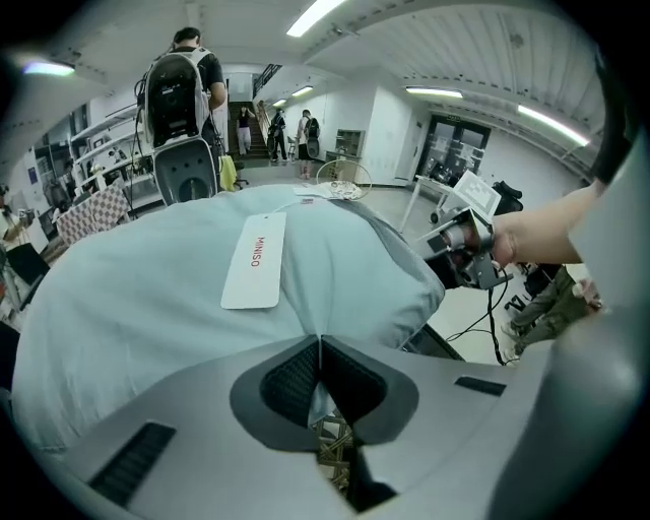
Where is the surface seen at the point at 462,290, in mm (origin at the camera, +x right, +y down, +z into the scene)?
(1471, 309, 1246)

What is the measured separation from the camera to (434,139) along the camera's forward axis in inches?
131.04

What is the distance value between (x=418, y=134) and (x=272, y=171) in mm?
4322

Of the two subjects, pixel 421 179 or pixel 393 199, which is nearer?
pixel 421 179

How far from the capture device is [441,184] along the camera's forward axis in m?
1.385

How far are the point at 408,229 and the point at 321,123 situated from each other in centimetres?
404.1

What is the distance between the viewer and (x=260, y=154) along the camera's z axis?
442.0 cm

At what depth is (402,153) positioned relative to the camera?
11.500ft

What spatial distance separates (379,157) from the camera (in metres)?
3.280

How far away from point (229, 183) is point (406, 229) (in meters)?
2.415

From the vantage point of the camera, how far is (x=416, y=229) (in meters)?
2.097

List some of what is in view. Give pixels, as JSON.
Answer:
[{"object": "pillowcase", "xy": [152, 305]}]

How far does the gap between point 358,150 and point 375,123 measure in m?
0.753

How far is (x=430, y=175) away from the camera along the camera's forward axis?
56.98 inches

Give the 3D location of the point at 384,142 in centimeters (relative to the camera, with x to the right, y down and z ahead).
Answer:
(154.4, -291.1, 303.6)

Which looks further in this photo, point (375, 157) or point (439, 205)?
point (375, 157)

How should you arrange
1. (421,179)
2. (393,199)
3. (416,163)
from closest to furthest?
(421,179), (393,199), (416,163)

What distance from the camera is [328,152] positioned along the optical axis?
3.442m
